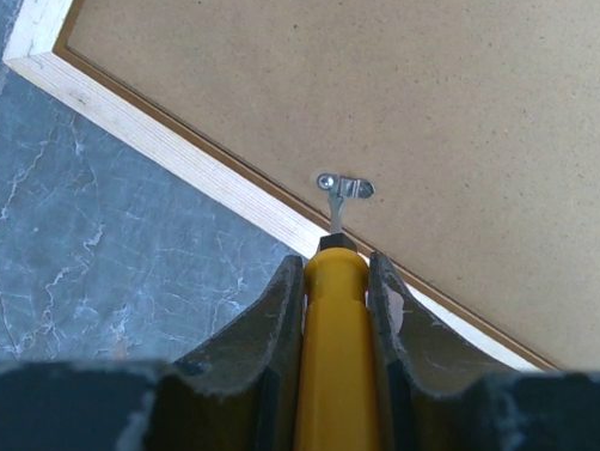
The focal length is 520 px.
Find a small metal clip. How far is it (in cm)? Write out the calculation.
Position in the image: (341, 188)
Edge pixels: (330, 204), (374, 192)
Size in the image = √((374 − 330)² + (204 − 192)²) = 46 px
True size ≈ 1.8 cm
Depth = focal length × true size / size in the image = 520 × 1.8 / 46 = 20.3 cm
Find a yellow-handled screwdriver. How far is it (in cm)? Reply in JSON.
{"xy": [338, 371], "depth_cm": 9.6}
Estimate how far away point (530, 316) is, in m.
0.224
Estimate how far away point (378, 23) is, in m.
0.183
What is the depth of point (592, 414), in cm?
3.2
